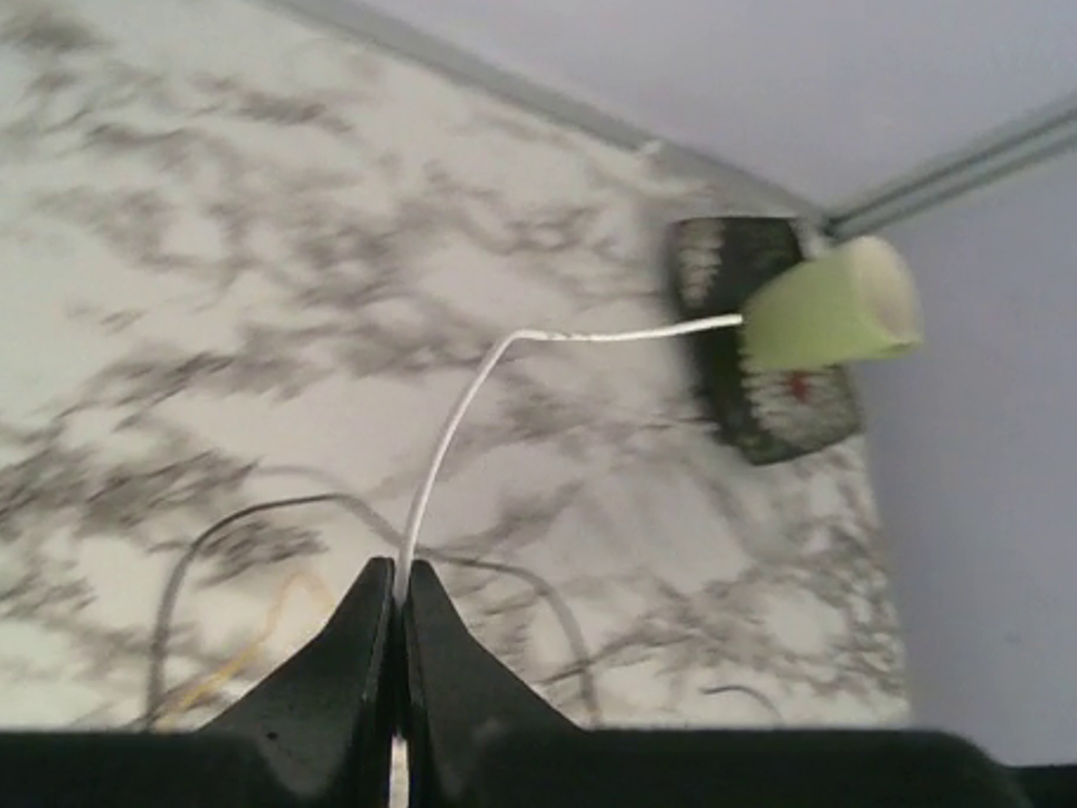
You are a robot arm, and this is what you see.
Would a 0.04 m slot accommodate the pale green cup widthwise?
nope
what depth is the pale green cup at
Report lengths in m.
0.648 m
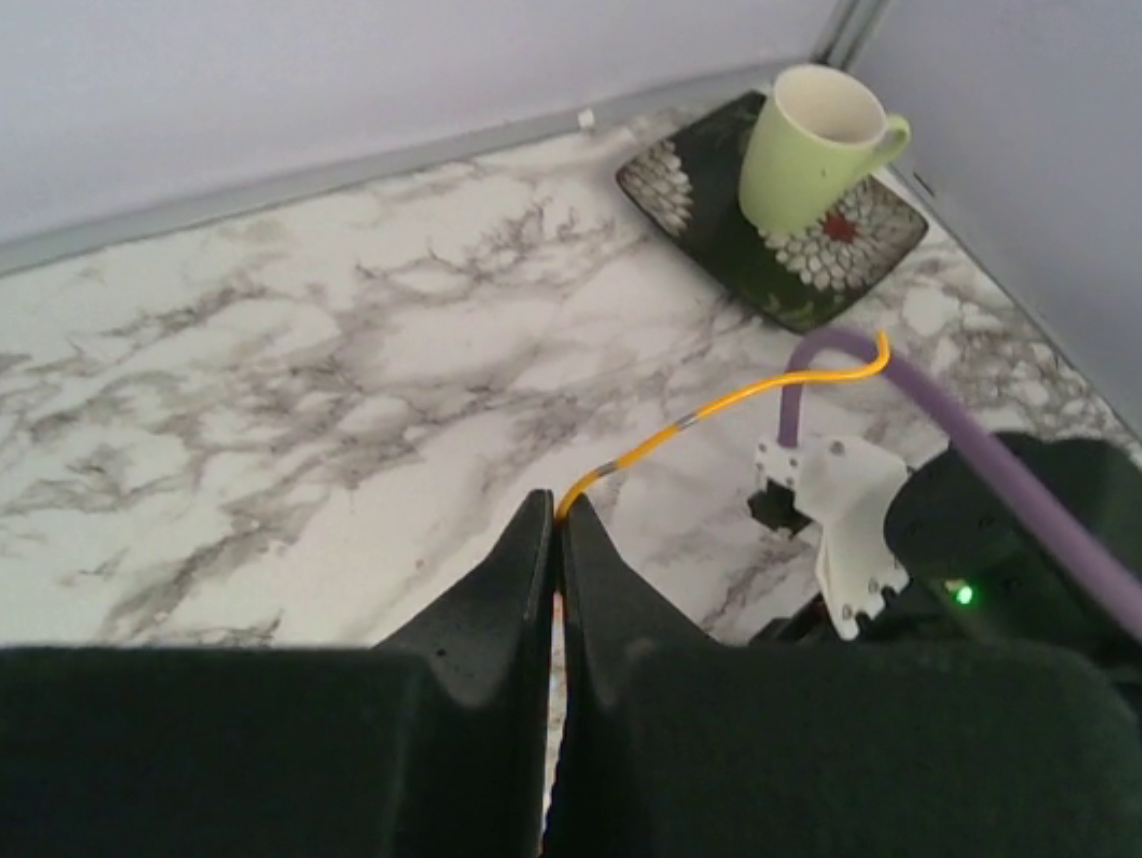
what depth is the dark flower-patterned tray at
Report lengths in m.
0.632 m
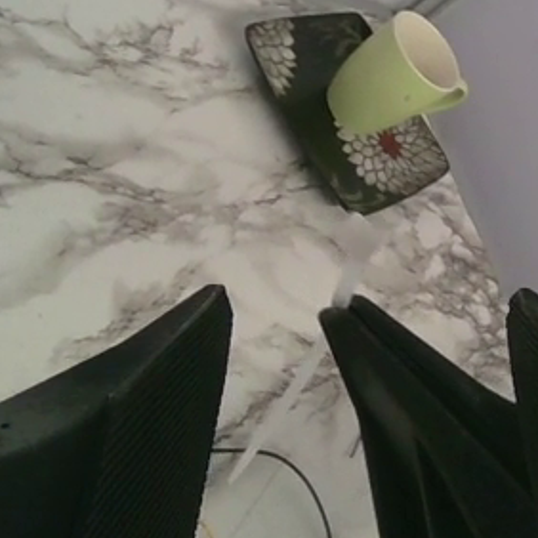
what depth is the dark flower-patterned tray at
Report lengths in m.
0.702 m
